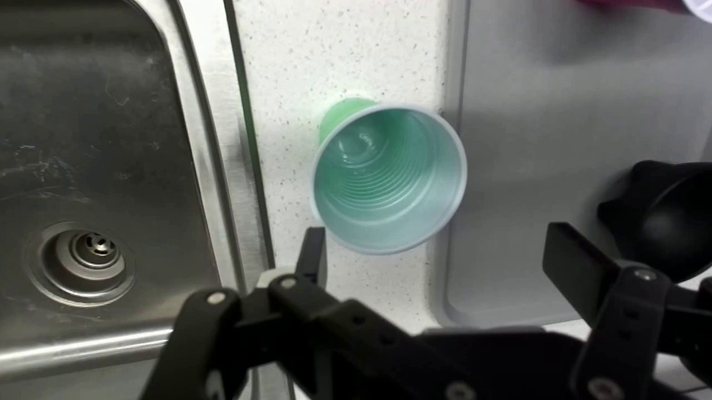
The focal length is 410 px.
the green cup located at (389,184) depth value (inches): 12.1
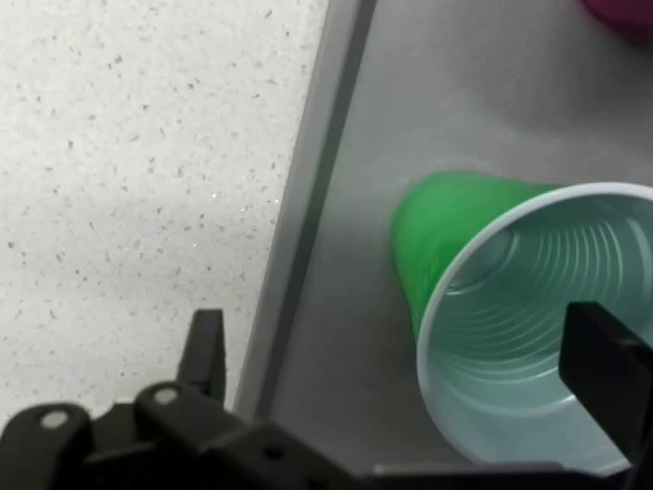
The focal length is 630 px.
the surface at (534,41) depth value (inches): 10.8
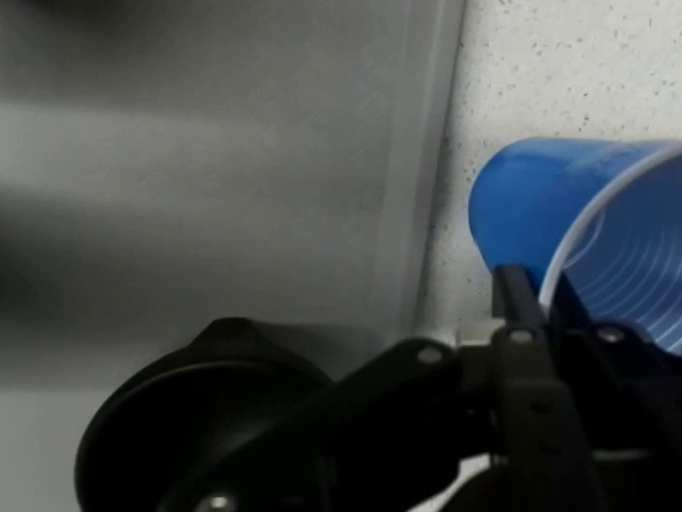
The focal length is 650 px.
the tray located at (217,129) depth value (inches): 11.5
